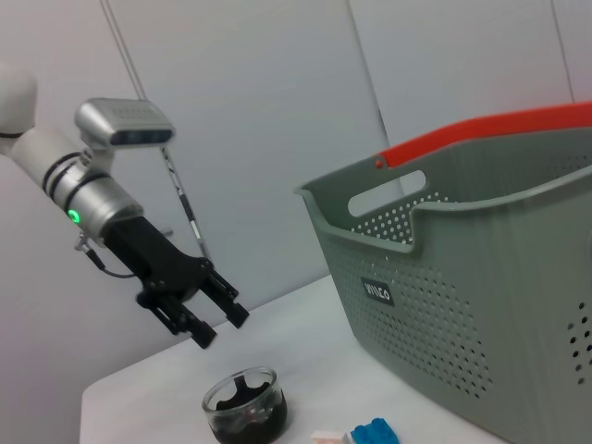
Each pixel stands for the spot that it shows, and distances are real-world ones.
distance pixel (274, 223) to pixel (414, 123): 27 cm.
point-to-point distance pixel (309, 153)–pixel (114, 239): 44 cm.
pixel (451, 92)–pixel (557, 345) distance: 48 cm.
